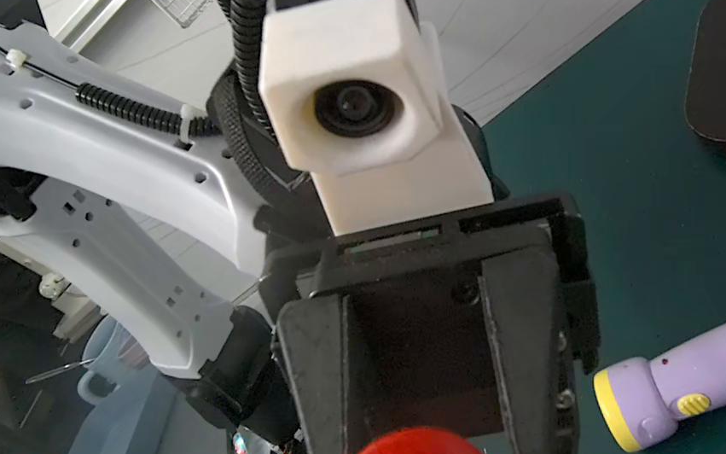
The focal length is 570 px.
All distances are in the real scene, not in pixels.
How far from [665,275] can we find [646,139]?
0.099 meters

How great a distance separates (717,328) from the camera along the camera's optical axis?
279 millimetres

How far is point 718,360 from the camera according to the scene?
0.881 feet

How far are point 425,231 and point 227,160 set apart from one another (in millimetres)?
139

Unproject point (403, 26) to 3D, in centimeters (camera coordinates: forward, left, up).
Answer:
(13.2, -1.0, 4.4)

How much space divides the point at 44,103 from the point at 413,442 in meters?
0.303

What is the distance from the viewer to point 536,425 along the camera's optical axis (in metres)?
0.133

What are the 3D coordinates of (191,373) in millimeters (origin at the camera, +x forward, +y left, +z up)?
(477, 131, -106)

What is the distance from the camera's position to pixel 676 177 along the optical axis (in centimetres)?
35.4

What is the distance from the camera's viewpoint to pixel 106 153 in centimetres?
32.1

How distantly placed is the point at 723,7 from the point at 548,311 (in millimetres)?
356

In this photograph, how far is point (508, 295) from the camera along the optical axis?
0.157 metres

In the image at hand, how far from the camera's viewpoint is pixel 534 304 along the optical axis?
154 millimetres

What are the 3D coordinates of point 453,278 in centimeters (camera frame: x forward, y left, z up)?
(16.6, -2.7, -1.4)

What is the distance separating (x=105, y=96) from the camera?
1.039 ft

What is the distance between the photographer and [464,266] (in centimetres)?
16.6
